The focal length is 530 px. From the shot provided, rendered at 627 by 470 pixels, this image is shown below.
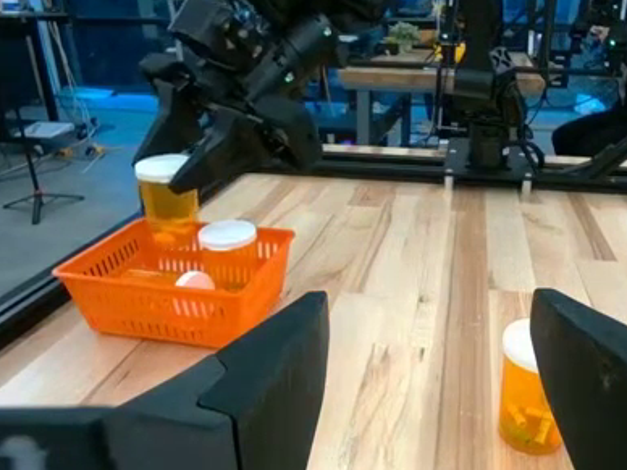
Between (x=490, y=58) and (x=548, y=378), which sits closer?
(x=548, y=378)

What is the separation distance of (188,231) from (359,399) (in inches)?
8.31

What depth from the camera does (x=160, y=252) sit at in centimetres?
49.1

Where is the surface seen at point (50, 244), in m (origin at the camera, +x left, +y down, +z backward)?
(1.231, 0.044, -2.676)

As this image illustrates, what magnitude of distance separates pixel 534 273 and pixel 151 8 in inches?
172.12

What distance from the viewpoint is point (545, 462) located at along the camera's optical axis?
283mm

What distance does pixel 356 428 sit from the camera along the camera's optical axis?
12.60 inches

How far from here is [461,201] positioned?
0.660 meters

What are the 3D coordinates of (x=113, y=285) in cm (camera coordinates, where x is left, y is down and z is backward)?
(13.8, 3.5, -39.2)

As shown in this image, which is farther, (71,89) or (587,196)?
(71,89)

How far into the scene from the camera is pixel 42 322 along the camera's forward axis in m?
0.453

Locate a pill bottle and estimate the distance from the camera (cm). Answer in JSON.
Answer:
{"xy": [164, 193], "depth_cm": 43.3}

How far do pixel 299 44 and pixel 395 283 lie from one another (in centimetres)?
22.4

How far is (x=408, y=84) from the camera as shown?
1.749 m

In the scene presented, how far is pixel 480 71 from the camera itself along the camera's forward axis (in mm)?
610

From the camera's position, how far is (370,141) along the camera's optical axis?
2005mm

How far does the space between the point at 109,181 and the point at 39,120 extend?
0.934m

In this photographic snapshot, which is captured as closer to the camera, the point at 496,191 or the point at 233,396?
the point at 233,396
